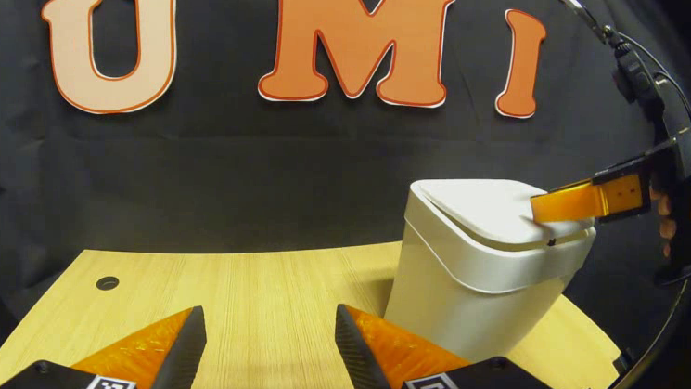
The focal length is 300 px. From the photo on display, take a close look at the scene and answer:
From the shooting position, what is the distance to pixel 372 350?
0.107 meters

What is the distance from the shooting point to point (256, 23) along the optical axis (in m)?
0.391

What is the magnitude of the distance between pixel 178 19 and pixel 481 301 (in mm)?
598

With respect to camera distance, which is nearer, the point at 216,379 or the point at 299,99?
the point at 216,379

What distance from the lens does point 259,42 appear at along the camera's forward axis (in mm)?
411

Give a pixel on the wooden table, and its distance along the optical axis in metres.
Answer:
(249,290), 0.528 metres

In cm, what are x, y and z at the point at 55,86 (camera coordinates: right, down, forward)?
(-50.7, -22.9, 30.7)

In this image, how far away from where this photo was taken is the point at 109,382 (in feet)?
0.164

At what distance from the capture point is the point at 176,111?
42.5 centimetres

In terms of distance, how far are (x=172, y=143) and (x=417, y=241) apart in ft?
1.443

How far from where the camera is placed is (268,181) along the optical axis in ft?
1.805

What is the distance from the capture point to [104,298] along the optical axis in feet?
1.337

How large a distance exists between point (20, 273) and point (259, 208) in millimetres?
601

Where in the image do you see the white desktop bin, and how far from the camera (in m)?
(472, 290), 0.267 m

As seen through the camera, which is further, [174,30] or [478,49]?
[478,49]

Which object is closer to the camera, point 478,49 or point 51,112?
point 51,112

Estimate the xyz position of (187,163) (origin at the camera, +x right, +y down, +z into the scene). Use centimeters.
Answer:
(-28.4, -6.3, 48.1)

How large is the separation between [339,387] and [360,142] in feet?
1.619

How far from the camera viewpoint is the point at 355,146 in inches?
22.31
